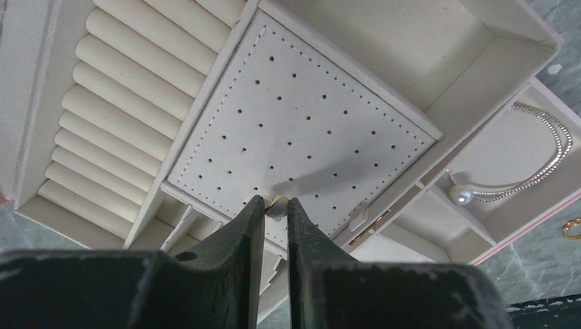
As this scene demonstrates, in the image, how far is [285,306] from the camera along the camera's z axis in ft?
1.052

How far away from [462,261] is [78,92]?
28.4 centimetres

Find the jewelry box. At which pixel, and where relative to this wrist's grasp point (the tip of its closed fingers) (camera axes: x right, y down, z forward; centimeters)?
(473, 41), offset (9.4, -7.8, -0.8)

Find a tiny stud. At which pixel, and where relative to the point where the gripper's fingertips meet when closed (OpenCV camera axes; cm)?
(277,210), offset (0.0, 0.6, 0.7)

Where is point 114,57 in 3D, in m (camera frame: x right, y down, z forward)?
(-0.084, -0.052, 0.140)

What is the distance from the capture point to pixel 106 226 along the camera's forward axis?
0.613 ft

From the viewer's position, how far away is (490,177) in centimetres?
21.6

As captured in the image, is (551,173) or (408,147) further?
(551,173)

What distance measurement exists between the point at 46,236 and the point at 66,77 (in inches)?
9.66

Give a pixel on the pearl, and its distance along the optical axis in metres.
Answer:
(460, 196), 0.209 metres

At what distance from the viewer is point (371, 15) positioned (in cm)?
14.1

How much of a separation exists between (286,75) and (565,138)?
198 mm

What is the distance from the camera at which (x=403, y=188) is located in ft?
0.464

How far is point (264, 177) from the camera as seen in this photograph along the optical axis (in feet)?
0.509

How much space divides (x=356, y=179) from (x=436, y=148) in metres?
0.039

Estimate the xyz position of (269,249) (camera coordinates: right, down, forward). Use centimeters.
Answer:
(-1.2, 4.9, 17.5)

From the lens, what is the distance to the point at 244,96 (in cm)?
13.6

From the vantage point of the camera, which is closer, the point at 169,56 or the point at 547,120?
the point at 169,56

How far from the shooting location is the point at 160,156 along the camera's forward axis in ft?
0.530
